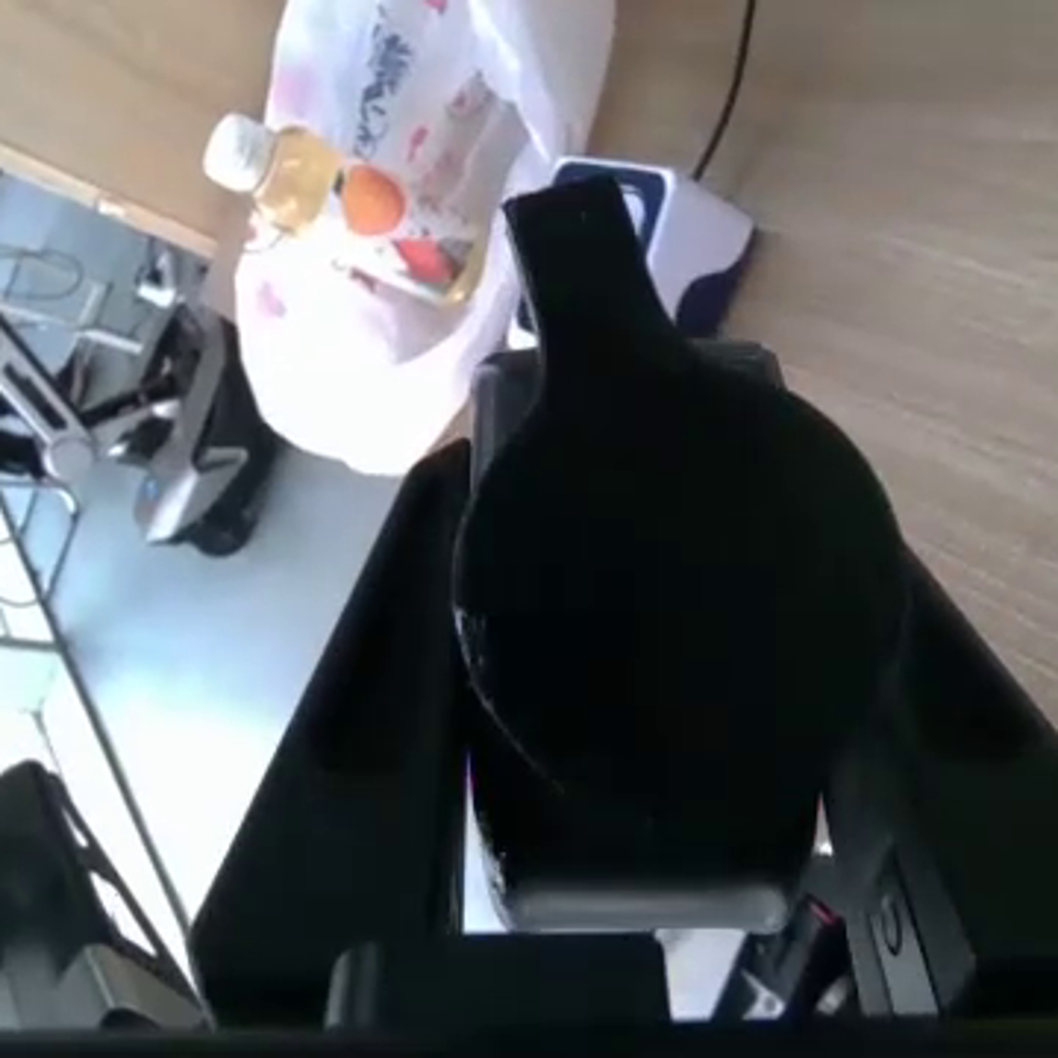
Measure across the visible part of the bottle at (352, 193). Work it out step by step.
Actual size ≈ 5.1 cm
Endpoints: (327, 243), (367, 165)
Apparent size = √((367 − 327)² + (243 − 165)²) = 88 px
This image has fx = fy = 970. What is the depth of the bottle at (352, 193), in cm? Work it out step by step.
Distance from the camera = focal length × actual size ÷ apparent size = 970 × 5.1 ÷ 88 = 56.2 cm
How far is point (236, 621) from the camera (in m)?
2.247
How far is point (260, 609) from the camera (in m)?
2.188
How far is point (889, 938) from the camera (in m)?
0.083
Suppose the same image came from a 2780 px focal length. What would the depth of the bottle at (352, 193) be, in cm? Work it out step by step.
Distance from the camera = focal length × actual size ÷ apparent size = 2780 × 5.1 ÷ 88 = 161.1 cm
